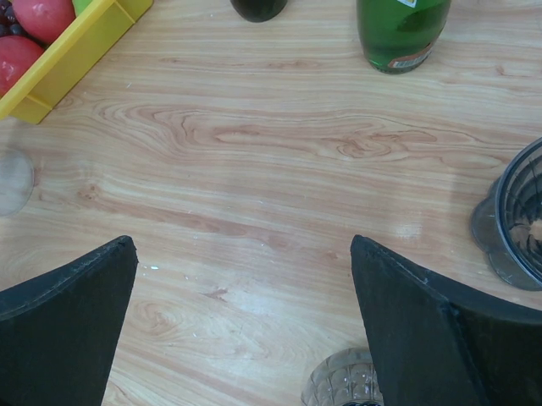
Pick the nearer of the spot at pixel (x=91, y=130) and the spot at pixel (x=313, y=158).
1. the spot at pixel (x=313, y=158) 2. the spot at pixel (x=91, y=130)
=> 1
In this picture, how far from the camera is the spot at pixel (x=368, y=39)?
1. 50 centimeters 2. 83 centimeters 3. 30 centimeters 4. 18 centimeters
=> 3
Let me check the distance from the spot at pixel (x=368, y=39) to the spot at pixel (x=313, y=158).
1. 7 centimeters 2. 5 centimeters 3. 11 centimeters
=> 3
Please tell me the depth of the spot at pixel (x=398, y=331) as seen from the camera.
1. 11 centimeters 2. 45 centimeters 3. 22 centimeters 4. 5 centimeters
=> 1
How far does the spot at pixel (x=460, y=116) sit from the spot at pixel (x=398, y=331)?
1. 27 centimeters 2. 17 centimeters
=> 1
For this image, determine the depth of the spot at pixel (x=494, y=308).
1. 4 centimeters 2. 8 centimeters 3. 2 centimeters
=> 2
Pick the farther one: the spot at pixel (x=460, y=116) or the spot at pixel (x=504, y=193).
1. the spot at pixel (x=460, y=116) 2. the spot at pixel (x=504, y=193)
=> 1
